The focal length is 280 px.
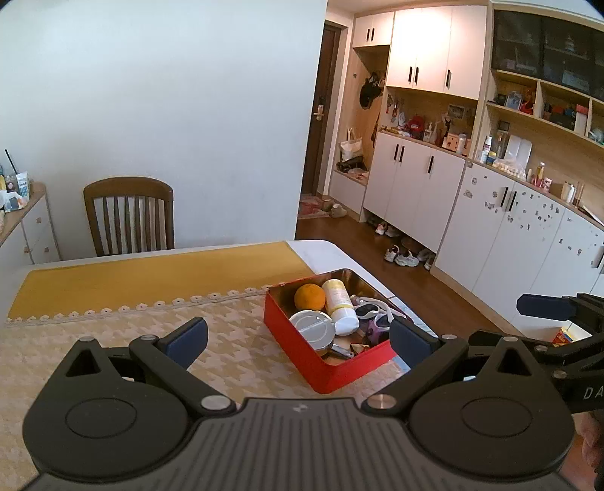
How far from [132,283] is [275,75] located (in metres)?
1.085

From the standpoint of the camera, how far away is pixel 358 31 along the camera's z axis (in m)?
2.285

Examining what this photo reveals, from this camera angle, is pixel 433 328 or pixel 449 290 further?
pixel 449 290

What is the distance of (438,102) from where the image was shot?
2.073m

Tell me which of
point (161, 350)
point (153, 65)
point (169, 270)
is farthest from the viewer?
point (153, 65)

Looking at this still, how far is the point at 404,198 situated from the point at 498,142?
973mm

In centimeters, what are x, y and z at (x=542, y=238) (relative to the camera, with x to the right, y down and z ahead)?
(152.1, -8.3, 127.6)

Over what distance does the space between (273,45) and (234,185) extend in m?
0.702

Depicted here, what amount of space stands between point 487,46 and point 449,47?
0.345 meters

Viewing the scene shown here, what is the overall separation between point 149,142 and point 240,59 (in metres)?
0.530

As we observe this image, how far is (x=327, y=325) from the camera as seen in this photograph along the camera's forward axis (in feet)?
1.363

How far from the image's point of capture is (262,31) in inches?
37.97

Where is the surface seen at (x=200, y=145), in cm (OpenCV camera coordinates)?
(-43.2, -46.8, 112.8)

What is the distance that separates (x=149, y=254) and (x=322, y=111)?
289.5cm

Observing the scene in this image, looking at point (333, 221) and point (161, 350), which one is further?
point (333, 221)

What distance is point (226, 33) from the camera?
90.7 cm

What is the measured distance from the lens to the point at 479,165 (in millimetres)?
1612

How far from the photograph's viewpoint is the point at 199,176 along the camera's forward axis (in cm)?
119.5

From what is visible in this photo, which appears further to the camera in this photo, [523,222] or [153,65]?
[523,222]

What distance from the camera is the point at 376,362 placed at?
0.388m

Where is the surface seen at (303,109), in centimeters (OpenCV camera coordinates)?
(2.3, -69.5, 125.8)

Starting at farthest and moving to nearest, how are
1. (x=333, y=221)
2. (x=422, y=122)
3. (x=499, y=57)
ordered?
(x=333, y=221)
(x=422, y=122)
(x=499, y=57)

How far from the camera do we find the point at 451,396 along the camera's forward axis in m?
0.054
